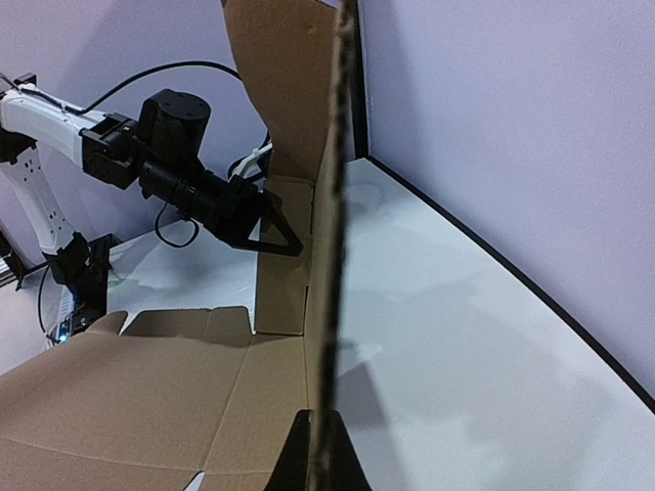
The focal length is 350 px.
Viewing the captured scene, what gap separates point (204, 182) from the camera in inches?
14.61

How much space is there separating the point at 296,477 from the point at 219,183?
0.355m

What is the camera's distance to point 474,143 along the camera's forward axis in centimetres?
57.9

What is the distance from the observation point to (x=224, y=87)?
0.745 m

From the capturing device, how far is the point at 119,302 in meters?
0.611

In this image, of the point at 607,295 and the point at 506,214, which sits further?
the point at 506,214

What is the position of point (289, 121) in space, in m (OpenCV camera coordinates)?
(-0.022, -0.094, 0.252)

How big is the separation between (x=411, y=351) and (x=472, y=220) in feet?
1.075

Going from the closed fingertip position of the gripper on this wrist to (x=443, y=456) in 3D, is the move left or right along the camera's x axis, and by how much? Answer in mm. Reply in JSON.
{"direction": "right", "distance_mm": 149}

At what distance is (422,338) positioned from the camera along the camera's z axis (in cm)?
48.7

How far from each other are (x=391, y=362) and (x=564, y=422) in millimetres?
263

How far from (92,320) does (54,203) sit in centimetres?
23.2

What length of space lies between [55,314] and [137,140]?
1.672 ft

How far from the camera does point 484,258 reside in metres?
0.594

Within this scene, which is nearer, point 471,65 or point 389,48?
point 471,65

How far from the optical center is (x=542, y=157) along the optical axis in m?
0.445

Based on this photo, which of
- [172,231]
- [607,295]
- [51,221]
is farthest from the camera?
[172,231]

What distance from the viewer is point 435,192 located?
748 millimetres

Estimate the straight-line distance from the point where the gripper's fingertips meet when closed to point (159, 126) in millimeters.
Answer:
333

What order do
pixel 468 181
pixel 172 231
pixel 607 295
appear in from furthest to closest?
pixel 172 231
pixel 468 181
pixel 607 295

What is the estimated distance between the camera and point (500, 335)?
18.35 inches

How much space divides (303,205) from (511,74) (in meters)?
0.386

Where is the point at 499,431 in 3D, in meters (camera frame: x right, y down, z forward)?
(0.229, 0.233, 0.359)

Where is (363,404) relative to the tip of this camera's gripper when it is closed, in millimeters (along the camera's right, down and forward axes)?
(58, 153, 326)

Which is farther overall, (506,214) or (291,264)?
(506,214)

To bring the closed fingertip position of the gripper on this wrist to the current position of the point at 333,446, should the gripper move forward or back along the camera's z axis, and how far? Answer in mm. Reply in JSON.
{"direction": "back", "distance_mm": 21}

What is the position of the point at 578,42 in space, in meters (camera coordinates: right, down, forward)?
(0.332, -0.260, 0.308)
